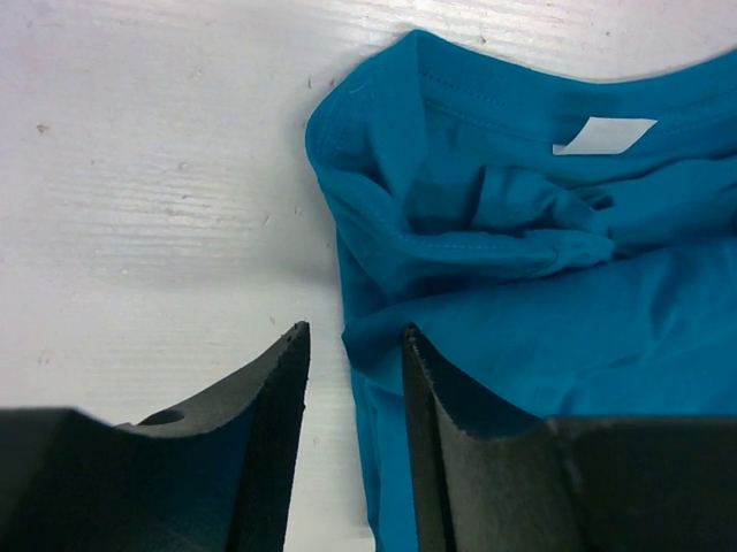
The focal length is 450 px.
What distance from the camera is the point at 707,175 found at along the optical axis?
0.558 feet

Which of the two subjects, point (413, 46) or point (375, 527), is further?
point (375, 527)

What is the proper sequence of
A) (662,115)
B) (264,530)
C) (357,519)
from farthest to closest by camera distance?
(357,519) > (662,115) > (264,530)

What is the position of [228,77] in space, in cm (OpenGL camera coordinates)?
(-4.8, 6.5, -14.4)

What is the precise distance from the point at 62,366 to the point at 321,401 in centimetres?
10.8

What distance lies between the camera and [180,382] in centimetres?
19.2

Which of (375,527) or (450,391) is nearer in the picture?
(450,391)

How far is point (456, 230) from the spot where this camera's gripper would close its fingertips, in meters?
0.064

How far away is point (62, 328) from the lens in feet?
0.570

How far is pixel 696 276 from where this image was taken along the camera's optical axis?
0.167 m

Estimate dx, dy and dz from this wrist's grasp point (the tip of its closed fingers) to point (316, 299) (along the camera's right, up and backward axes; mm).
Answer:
(-16, 16, -36)

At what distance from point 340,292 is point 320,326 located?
0.058 feet

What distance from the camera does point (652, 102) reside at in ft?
0.531

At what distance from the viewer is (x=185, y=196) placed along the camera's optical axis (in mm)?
159

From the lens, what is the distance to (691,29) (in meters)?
0.158

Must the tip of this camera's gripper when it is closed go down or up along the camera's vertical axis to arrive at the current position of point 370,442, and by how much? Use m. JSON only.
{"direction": "down", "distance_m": 0.052}

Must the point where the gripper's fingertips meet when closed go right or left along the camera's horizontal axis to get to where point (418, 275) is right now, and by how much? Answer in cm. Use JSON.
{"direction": "right", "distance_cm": 2.3}

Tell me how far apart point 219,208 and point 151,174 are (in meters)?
0.025

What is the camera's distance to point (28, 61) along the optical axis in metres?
0.134

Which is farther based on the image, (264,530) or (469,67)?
(469,67)

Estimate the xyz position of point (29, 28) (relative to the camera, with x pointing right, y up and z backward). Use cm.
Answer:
(-10.2, 7.4, -13.1)

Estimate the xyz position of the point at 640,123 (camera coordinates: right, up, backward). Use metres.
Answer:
(0.096, 0.057, -0.161)

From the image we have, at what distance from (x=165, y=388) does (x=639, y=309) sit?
7.58 inches

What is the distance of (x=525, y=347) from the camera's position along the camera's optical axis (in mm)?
160

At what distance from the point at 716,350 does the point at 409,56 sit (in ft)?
0.564

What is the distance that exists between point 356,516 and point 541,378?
142 mm

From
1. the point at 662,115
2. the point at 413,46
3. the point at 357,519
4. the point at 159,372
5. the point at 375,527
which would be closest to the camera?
the point at 413,46
